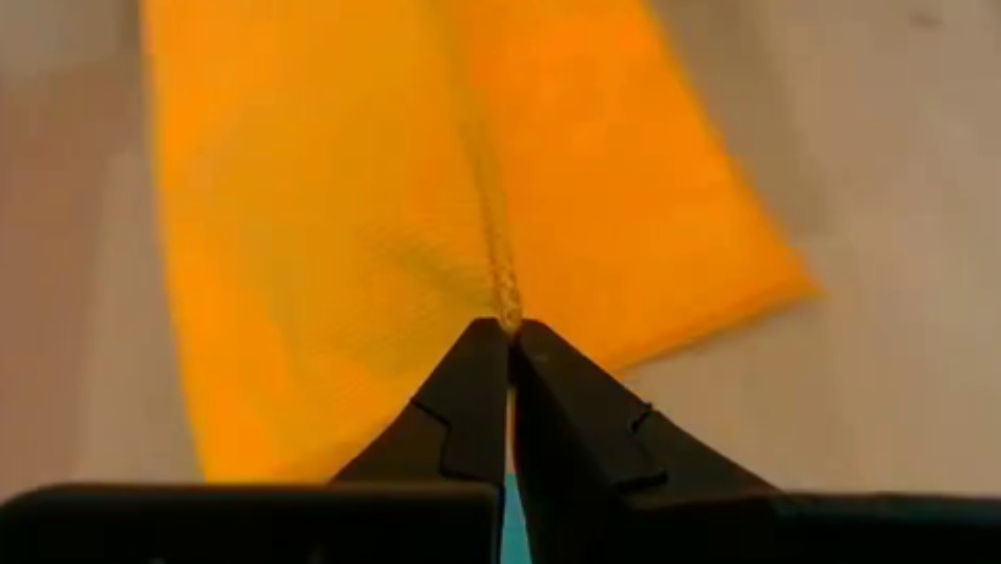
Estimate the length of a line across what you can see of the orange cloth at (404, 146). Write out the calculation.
Physical size: about 21.3 cm
Edge pixels: (158, 173), (699, 114)
Apparent size = sqrt((699 - 158)^2 + (173 - 114)^2) = 544 px
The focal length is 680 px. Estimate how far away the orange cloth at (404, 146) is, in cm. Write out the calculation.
Distance from the camera = focal length * physical size / apparent size = 680 * 21.3 / 544 = 26.6 cm
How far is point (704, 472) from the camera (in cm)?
6.0
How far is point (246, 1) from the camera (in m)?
0.28
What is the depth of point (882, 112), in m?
0.26
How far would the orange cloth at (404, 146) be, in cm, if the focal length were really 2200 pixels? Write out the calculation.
Distance from the camera = focal length * physical size / apparent size = 2200 * 21.3 / 544 = 86.1 cm
